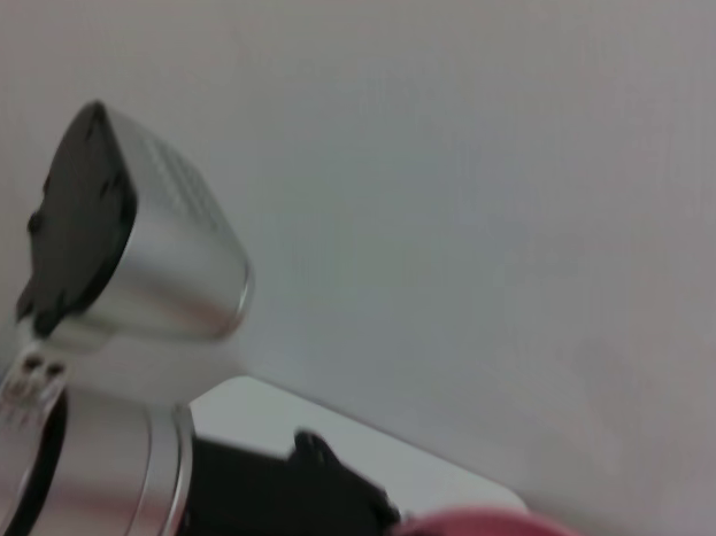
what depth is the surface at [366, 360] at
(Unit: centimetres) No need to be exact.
65 cm
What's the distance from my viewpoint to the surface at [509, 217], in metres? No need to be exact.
0.48 m
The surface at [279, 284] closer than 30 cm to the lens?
nope
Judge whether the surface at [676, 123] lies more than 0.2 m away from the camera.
yep
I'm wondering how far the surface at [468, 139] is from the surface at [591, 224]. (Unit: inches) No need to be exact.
4 in
